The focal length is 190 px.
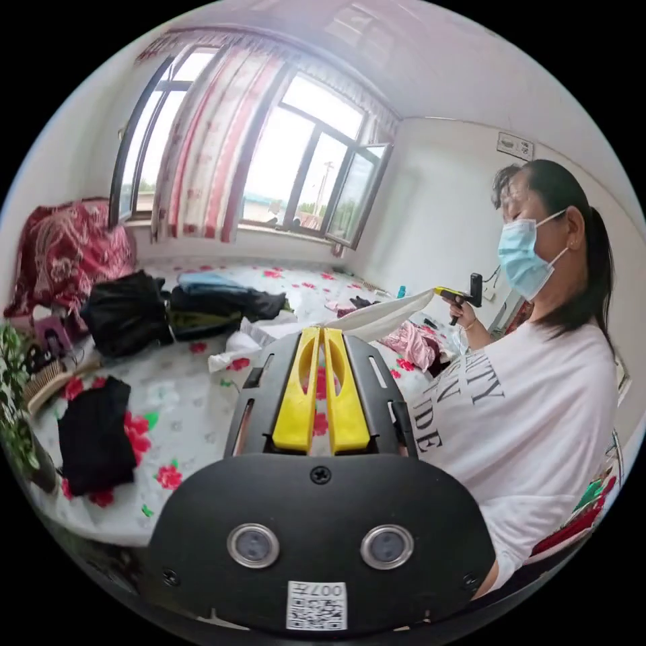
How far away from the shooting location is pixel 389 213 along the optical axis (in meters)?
1.963

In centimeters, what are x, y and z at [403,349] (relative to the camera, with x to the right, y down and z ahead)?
(51.6, 12.8, 119.0)

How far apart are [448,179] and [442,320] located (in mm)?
1601

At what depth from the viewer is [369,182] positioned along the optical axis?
1.851 meters

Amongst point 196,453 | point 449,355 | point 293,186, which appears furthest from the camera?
point 293,186

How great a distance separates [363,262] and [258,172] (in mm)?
1686

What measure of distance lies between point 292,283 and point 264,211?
95.4cm

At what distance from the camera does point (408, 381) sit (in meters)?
0.985

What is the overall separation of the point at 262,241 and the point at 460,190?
2.146m

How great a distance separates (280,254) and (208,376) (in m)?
1.672

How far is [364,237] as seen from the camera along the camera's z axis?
230.2 centimetres

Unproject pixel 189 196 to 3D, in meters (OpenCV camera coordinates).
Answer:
(-1.105, -1.080, 1.068)

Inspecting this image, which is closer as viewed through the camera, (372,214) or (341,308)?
(341,308)

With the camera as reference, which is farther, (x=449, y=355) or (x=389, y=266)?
(x=389, y=266)

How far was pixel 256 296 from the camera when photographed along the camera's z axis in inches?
33.55

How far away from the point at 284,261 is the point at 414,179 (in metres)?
1.801

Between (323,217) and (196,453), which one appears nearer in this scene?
(196,453)

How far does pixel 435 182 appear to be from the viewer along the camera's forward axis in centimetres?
147.4

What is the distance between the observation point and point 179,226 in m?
1.142

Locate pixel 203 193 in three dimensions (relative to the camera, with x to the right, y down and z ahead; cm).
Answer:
(-100.3, -112.2, 112.2)

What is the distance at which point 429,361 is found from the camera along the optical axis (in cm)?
108.5

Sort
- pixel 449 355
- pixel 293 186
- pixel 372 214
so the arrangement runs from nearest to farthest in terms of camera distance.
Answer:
pixel 449 355 → pixel 293 186 → pixel 372 214

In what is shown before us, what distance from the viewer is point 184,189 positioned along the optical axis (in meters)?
0.989
